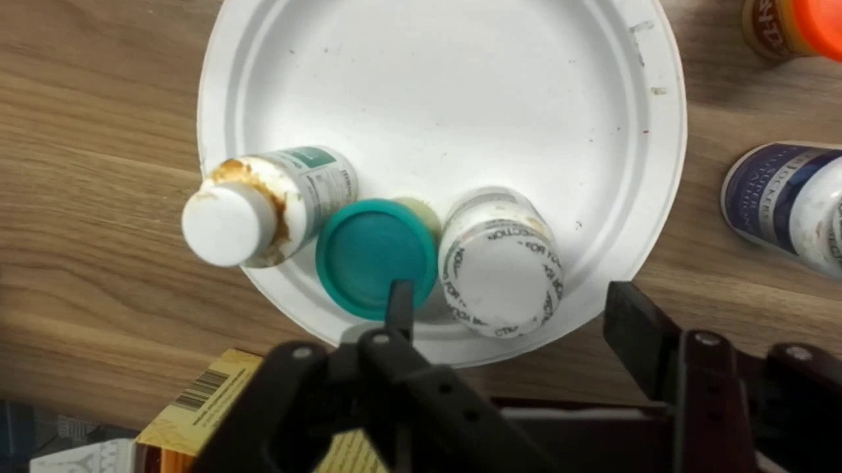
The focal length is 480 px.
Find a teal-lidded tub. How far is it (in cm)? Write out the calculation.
Location: (372, 253)
Edges: (319, 277), (434, 239)
Apparent size = √((434 − 319)² + (277 − 239)²) = 121 px
Actual size ≈ 5.1 cm
Distance = focal length × actual size ÷ apparent size = 480 × 5.1 ÷ 121 = 20.2 cm
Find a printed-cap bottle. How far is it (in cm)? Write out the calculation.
Location: (500, 269)
Edges: (440, 281), (554, 248)
Apparent size = √((554 − 440)² + (281 − 248)²) = 119 px
Actual size ≈ 3.9 cm
Distance = focal length × actual size ÷ apparent size = 480 × 3.9 ÷ 119 = 15.7 cm
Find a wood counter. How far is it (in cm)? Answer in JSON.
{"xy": [104, 276], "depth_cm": 27.8}
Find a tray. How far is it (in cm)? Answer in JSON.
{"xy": [434, 85], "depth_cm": 22.8}
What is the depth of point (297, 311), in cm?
24.7
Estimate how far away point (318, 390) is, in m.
0.107
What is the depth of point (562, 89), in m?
0.220
